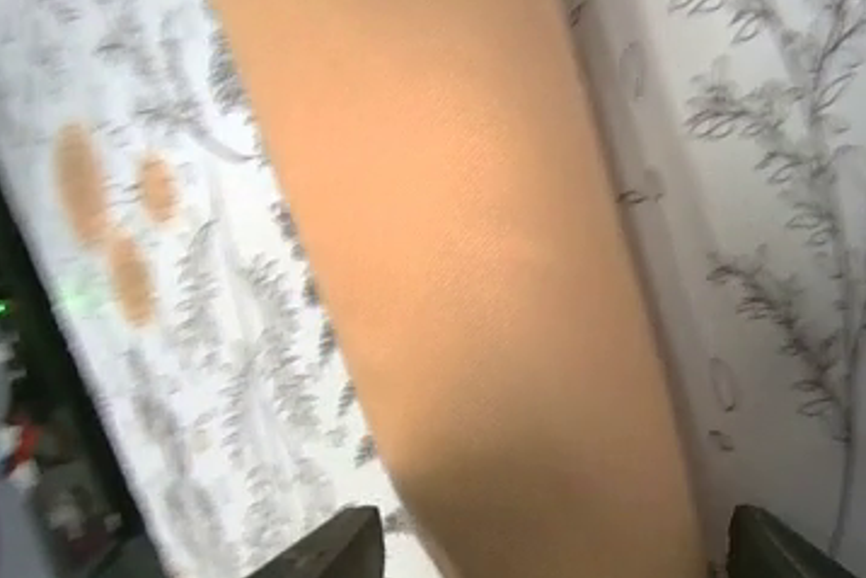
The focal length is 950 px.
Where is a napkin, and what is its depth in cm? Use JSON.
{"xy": [489, 301], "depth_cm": 14.0}
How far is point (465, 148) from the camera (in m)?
0.138
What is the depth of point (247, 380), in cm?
25.7
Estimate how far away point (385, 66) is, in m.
0.137
